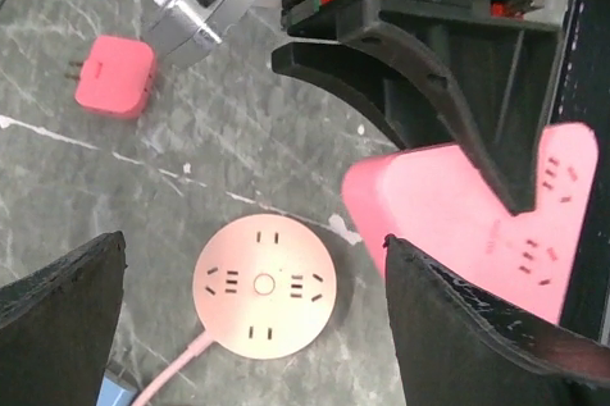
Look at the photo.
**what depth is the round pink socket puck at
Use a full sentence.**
The round pink socket puck is at a depth of 38.6 cm.

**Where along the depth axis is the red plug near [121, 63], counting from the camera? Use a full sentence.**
The distance from the camera to the red plug near [121, 63] is 45.5 cm.

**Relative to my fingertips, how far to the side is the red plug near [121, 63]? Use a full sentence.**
The left-right offset of the red plug near [121, 63] with respect to the end effector is 12.5 cm to the left.

